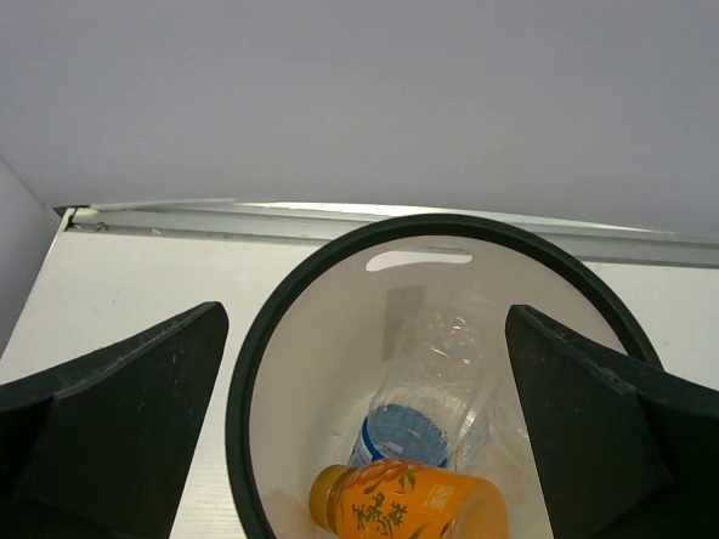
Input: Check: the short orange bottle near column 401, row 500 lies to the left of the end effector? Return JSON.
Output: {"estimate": false}
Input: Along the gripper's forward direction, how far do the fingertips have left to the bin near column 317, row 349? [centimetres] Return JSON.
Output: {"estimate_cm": 4.3}
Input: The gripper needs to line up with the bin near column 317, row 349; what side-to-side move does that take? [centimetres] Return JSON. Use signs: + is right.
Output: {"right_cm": -3.0}
